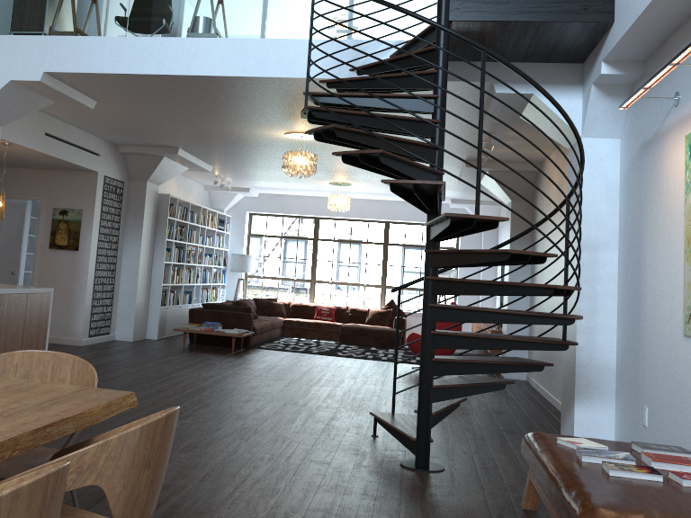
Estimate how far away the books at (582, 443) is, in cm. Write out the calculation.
Edges: (557, 443), (604, 444)
True size ~ 24.8 cm
Size in pixels = sqrt((604 - 557)**2 + (444 - 443)**2) = 47 px
Focal length ~ 800 px
Depth = focal length * true size / size in pixels = 800 * 24.8 / 47 = 422.1 cm
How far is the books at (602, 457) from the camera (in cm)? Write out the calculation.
Edges: (576, 454), (635, 459)
True size ~ 29.1 cm
Size in pixels = sqrt((635 - 576)**2 + (459 - 454)**2) = 59 px
Depth = focal length * true size / size in pixels = 800 * 29.1 / 59 = 394.6 cm
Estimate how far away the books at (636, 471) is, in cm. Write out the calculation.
Edges: (602, 468), (662, 475)
True size ~ 27.9 cm
Size in pixels = sqrt((662 - 602)**2 + (475 - 468)**2) = 60 px
Depth = focal length * true size / size in pixels = 800 * 27.9 / 60 = 372.0 cm
